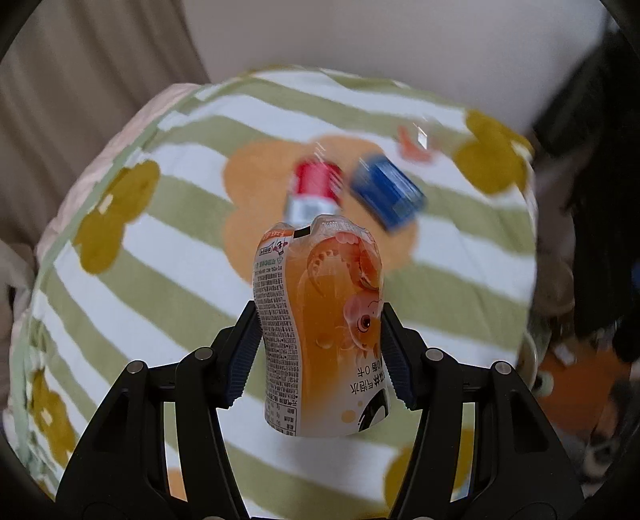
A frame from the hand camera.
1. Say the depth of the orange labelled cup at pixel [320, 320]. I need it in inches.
Depth: 3.1in.
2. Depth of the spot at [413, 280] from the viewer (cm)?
The spot at [413, 280] sits about 26.6cm away.
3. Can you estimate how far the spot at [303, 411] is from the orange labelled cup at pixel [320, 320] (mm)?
34mm
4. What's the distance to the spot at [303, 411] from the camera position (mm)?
Maybe 73mm.
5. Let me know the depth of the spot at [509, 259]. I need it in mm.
266mm or so.
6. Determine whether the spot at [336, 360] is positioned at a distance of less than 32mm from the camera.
No
